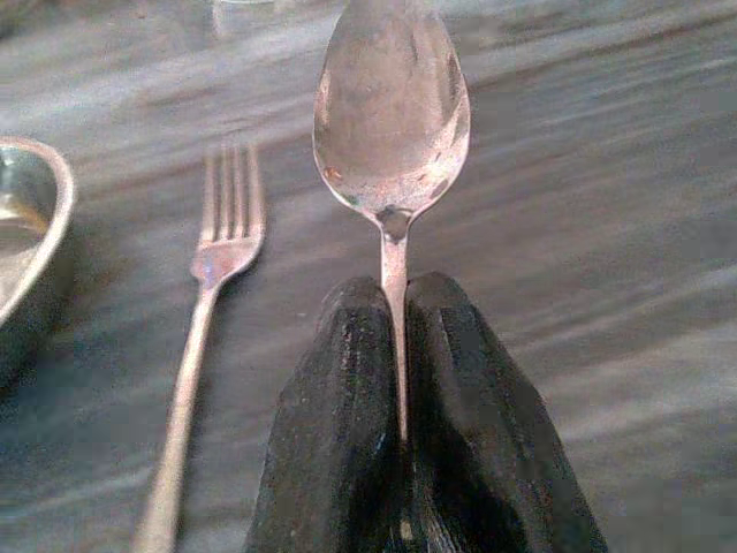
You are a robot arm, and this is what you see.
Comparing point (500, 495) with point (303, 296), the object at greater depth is point (303, 296).
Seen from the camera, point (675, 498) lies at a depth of 89 millimeters.
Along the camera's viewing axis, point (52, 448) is 119 millimeters out.
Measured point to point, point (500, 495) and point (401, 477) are 18 millimeters apart.
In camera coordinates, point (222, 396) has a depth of 119 millimeters.
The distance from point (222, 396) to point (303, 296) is 36 millimeters.
